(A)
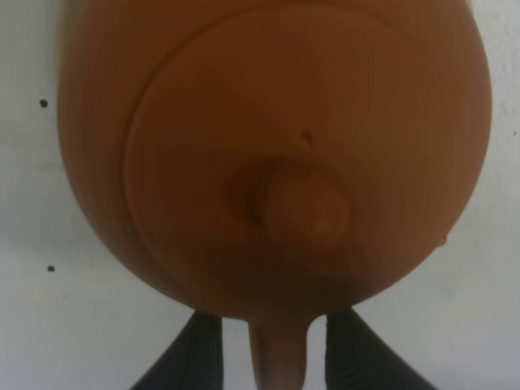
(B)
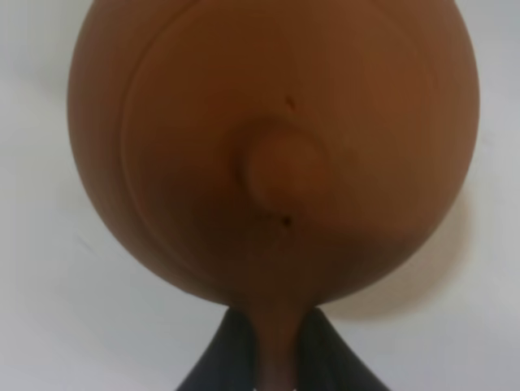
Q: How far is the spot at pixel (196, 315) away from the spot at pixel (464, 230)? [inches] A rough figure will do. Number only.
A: 7
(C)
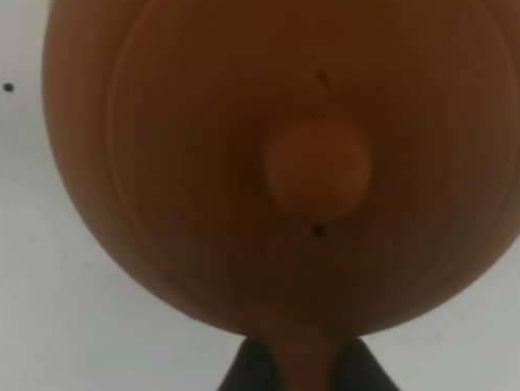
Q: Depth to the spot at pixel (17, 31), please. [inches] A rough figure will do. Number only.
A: 6
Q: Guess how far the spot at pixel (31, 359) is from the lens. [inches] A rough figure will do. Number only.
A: 8
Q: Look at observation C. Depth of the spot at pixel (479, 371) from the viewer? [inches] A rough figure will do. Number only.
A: 8
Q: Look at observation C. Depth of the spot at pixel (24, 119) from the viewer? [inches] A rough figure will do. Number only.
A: 7
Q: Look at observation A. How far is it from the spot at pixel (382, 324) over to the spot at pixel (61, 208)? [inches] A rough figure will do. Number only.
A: 5
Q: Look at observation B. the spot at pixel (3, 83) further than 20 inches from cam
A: no
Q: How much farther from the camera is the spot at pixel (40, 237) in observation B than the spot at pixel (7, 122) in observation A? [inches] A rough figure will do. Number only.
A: 6
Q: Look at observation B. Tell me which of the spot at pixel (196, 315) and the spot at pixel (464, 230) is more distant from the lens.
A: spot at pixel (196, 315)
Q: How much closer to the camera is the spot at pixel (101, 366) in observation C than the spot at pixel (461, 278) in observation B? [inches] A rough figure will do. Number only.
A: 3
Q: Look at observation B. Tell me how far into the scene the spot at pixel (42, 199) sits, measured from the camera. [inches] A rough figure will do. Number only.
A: 12
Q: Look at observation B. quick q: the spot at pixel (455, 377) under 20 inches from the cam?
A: yes
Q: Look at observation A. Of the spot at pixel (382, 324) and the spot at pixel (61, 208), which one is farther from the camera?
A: spot at pixel (382, 324)
